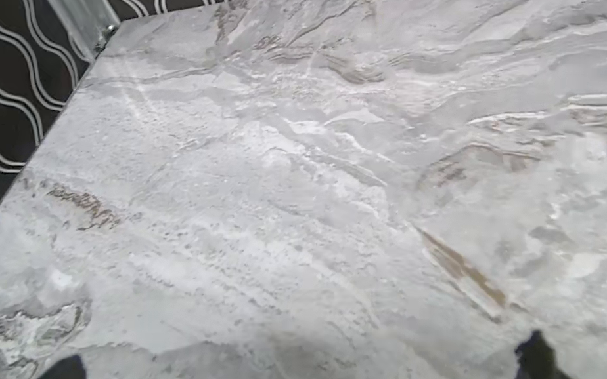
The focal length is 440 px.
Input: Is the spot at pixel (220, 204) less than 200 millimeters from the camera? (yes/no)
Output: no
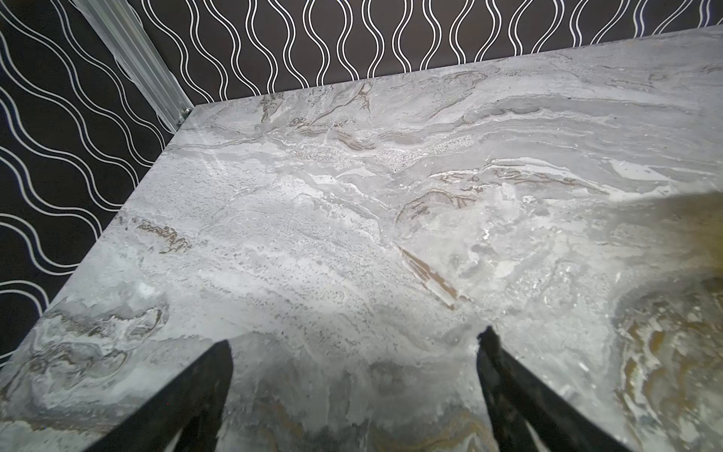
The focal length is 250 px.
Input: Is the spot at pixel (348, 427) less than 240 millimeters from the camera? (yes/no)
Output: yes
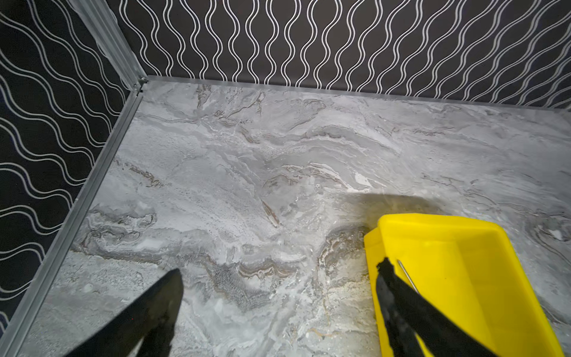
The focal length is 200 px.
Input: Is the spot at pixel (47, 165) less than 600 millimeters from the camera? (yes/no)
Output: yes
